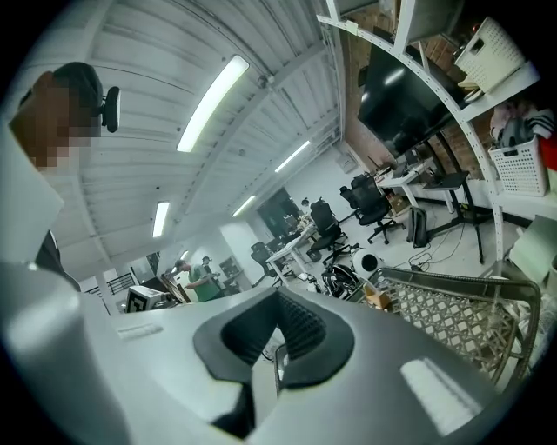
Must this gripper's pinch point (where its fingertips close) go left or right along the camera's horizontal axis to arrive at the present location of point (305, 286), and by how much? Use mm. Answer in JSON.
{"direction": "right", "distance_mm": 501}

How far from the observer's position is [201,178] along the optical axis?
88.96 inches

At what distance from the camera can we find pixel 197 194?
2.480 meters

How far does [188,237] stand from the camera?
4.349 meters

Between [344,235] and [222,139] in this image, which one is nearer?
[222,139]

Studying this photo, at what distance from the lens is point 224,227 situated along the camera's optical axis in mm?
4465

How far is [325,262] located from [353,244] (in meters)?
0.705

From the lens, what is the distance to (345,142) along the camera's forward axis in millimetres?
4113

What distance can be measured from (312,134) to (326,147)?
139.5 cm

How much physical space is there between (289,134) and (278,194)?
238.8 cm

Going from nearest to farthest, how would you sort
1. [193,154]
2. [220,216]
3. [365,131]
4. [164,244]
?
[193,154]
[365,131]
[164,244]
[220,216]

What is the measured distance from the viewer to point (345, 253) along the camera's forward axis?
2179mm

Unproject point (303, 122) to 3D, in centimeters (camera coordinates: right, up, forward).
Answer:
(59.0, 244.4, 268.7)

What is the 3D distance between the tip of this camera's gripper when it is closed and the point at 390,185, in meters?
2.215

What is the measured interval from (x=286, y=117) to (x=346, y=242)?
3.027m

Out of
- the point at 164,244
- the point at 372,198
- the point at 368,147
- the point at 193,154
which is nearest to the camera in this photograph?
the point at 193,154

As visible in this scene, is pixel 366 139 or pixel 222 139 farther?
pixel 366 139

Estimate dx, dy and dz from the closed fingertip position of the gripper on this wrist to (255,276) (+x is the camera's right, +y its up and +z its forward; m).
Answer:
(-0.801, -1.814, 4.187)

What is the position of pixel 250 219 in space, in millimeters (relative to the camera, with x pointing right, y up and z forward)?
(-1186, 139, 5340)

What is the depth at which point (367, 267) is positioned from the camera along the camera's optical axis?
1174 mm

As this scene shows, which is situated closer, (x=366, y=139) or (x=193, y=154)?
(x=193, y=154)

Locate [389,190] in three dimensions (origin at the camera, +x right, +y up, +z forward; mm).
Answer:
(2620, 762, 2520)

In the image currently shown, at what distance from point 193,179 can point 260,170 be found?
6.522 feet

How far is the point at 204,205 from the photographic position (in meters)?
3.420

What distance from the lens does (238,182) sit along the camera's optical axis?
357.7cm

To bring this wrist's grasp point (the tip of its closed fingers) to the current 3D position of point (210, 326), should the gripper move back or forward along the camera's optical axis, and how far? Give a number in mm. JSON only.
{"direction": "back", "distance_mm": 47}

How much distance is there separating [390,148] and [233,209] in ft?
15.046
